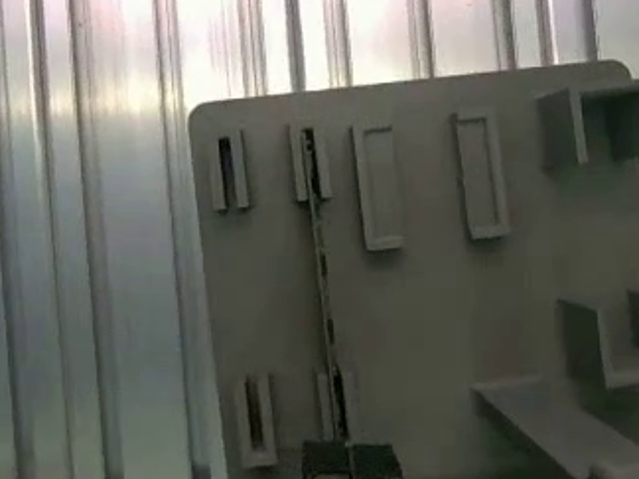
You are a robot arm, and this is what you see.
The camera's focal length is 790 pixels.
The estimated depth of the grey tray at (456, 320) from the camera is 362 mm.
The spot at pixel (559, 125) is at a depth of 339 mm.
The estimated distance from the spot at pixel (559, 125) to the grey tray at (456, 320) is 98 mm.
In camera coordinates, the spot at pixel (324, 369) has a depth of 358 mm.
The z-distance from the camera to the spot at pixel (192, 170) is 360 mm.
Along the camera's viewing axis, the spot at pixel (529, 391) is 358 mm out.
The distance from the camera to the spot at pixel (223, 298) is 356 mm.
